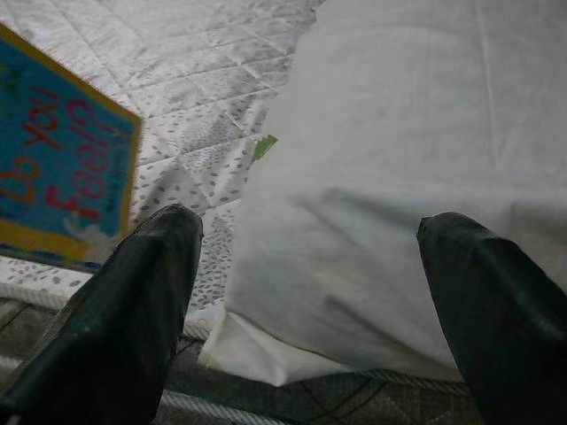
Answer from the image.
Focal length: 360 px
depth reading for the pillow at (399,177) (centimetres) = 19.3
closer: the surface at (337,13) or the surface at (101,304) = surface at (101,304)
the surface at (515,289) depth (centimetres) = 6.4
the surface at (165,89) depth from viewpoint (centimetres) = 54.9
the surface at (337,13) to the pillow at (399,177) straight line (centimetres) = 28.5
